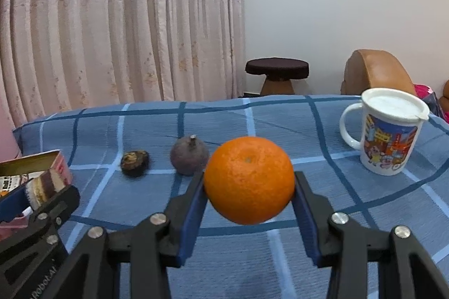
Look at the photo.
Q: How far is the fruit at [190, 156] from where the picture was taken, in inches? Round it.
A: 10 in
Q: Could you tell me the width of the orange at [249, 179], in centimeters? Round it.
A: 4 cm
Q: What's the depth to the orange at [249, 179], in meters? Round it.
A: 0.09 m
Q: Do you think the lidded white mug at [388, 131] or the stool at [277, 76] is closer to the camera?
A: the lidded white mug
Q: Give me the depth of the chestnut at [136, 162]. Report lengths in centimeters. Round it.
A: 26 cm
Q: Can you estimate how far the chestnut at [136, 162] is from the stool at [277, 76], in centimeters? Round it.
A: 183 cm
